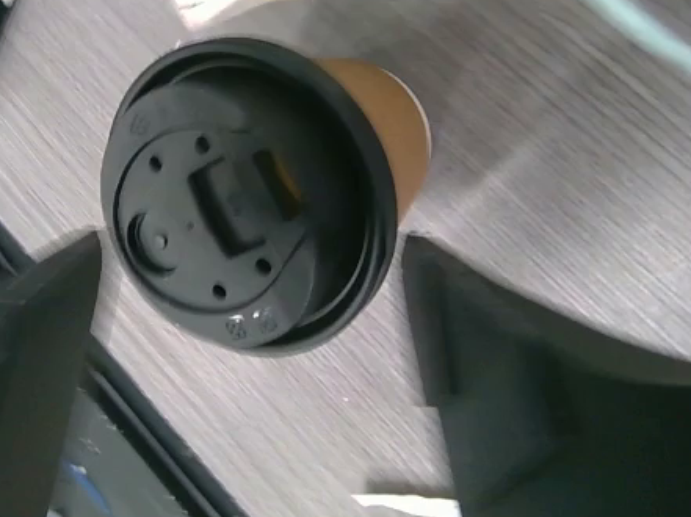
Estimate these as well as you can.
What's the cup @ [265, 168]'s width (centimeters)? It measures about 8.1cm.
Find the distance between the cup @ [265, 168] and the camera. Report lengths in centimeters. 14.7cm.
